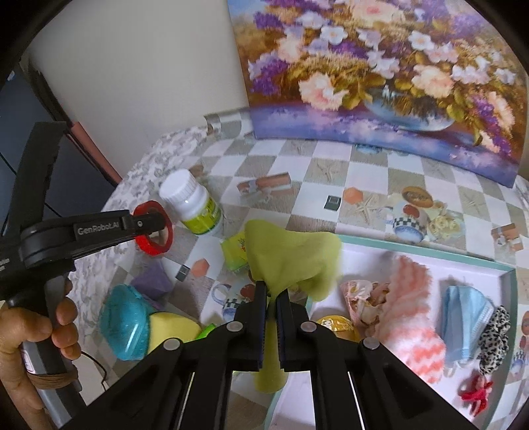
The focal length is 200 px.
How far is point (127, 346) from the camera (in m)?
0.16
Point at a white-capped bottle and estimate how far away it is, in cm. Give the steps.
Location: (193, 207)
Edges: (176, 214), (207, 189)
Apparent size = √((207 - 176)² + (214 - 189)²) = 40 px
True size ≈ 5.3 cm
Depth = focal length · true size / apparent size = 200 · 5.3 / 40 = 26.5 cm
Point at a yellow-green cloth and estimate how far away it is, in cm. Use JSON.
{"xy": [294, 261], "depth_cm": 12.8}
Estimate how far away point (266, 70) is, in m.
0.29
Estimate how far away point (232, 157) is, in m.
0.40
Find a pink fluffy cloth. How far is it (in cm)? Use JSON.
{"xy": [410, 304], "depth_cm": 12.6}
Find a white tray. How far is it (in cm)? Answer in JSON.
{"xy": [397, 251], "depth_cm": 19.8}
